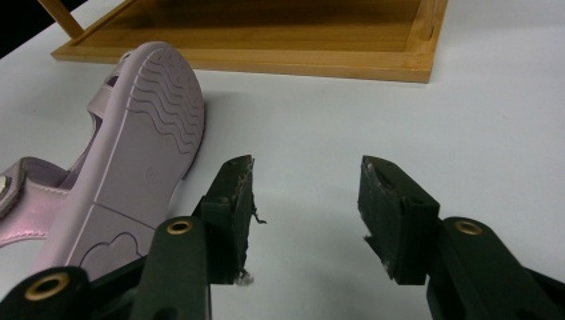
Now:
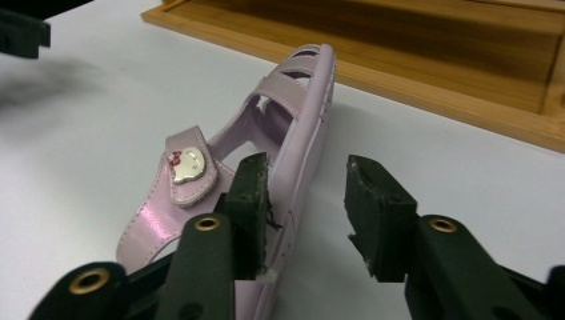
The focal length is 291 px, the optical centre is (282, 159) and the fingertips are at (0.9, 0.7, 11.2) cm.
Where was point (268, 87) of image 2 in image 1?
[94, 102]
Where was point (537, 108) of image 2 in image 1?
[402, 46]
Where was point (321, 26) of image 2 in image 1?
[215, 21]
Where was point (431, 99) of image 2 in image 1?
[304, 63]
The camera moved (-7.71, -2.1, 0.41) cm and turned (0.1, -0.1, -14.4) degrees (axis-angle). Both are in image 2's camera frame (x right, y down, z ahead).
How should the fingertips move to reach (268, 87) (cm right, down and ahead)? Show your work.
Match in image 1: (94, 102)
Lens distortion: small
With the camera's turn undone = (94, 102) rotated by (-0.1, 0.1, 14.4) degrees = (115, 58)
Parallax in x = 115 − 268 = -153 px
Pixels from centre = 115 − 282 = -167 px
Depth = (focal length × move right − pixels from centre × move ahead) / parallax = (291 × (-7.71) − (-167) × 0.41) / (-153) = (-2243.61 − (-68.47)) / (-153) = -2175.14 / (-153) = 14.2 cm
Right of the camera = (x − centre x) × depth / focal length = (268 − 282) × 14.2 / 291 = -0.7 cm
Down from the camera = (y − centre y) × depth / focal length = (87 − 159) × 14.2 / 291 = -3.5 cm
Offset = (right, down, depth) − fingertips = (-0.7, -3.5, 14.2) − (0.9, 0.7, 11.2) = (-1.6, -4.2, 3.0) cm
Between the fingers? no
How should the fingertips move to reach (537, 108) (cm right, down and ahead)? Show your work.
Match in image 1: (402, 46)
Lens distortion: small
With the camera's turn undone = (402, 46) rotated by (-0.1, 0.1, 14.4) degrees = (427, 80)
Parallax in x = 427 − 537 = -110 px
Pixels from centre = 427 − 282 = 145 px
Depth = (focal length × move right − pixels from centre × move ahead) / parallax = (291 × (-7.71) − 145 × 0.41) / (-110) = (-2243.61 − 59.45) / (-110) = -2303.06 / (-110) = 20.9 cm
Right of the camera ≈ 18.6 cm
Down from the camera ≈ -3.7 cm
Offset = (right, down, depth) − fingertips = (18.6, -3.7, 20.9) − (0.9, 0.7, 11.2) = (17.7, -4.4, 9.7) cm
Between the fingers? no
